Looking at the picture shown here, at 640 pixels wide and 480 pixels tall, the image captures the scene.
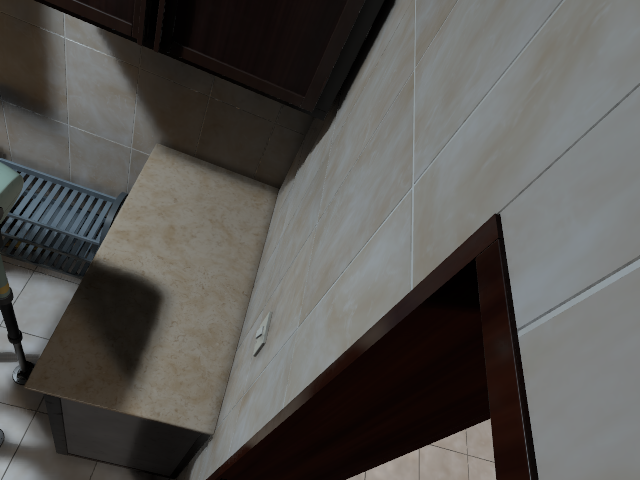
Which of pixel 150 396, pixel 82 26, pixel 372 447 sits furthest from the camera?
pixel 82 26

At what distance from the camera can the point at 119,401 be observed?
132.3 centimetres

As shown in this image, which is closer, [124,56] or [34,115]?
[124,56]

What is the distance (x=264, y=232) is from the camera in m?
1.844

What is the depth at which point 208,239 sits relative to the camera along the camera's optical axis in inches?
68.11

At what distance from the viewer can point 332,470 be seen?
904 mm

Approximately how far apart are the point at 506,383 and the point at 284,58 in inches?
39.94

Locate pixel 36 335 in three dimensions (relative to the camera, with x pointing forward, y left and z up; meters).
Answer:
(2.119, 1.265, -0.426)

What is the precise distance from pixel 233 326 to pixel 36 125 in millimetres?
1187

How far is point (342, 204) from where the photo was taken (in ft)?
2.772

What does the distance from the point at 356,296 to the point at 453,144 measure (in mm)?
227

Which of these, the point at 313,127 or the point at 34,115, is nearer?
the point at 313,127

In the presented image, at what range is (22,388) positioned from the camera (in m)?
1.986

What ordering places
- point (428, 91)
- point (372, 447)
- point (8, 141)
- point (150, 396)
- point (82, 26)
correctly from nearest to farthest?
point (428, 91), point (372, 447), point (150, 396), point (82, 26), point (8, 141)

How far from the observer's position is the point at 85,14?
1109 millimetres

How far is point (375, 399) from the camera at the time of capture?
1.995 feet

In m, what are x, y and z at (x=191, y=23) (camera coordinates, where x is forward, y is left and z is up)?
(1.097, 0.297, 0.500)

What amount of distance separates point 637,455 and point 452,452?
265.4cm

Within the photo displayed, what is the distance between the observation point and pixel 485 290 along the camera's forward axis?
1.106 ft

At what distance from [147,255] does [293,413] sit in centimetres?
108.3

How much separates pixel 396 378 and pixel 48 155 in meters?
2.017

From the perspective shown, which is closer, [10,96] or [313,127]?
[313,127]

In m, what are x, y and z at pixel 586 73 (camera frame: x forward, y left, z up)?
(0.316, -0.177, 0.111)
